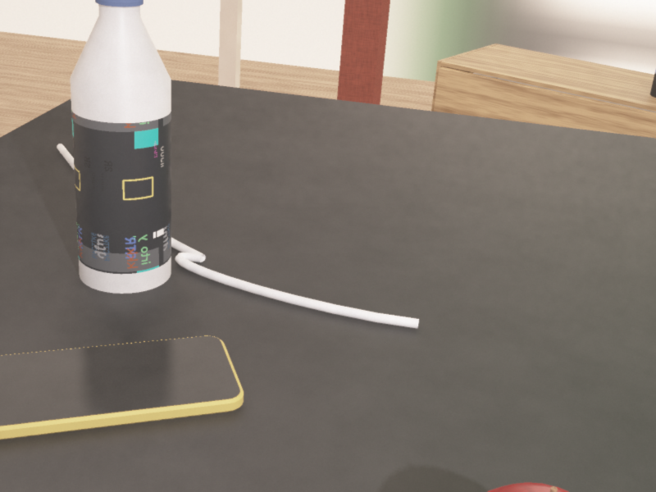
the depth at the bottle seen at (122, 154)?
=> Roughly 57.0 centimetres
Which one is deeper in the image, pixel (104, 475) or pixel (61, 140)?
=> Pixel (61, 140)
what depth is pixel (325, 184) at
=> Roughly 84.0 centimetres
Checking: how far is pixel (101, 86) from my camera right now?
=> Roughly 55.3 centimetres
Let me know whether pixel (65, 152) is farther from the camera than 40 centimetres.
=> Yes
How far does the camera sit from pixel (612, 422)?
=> Roughly 51.3 centimetres
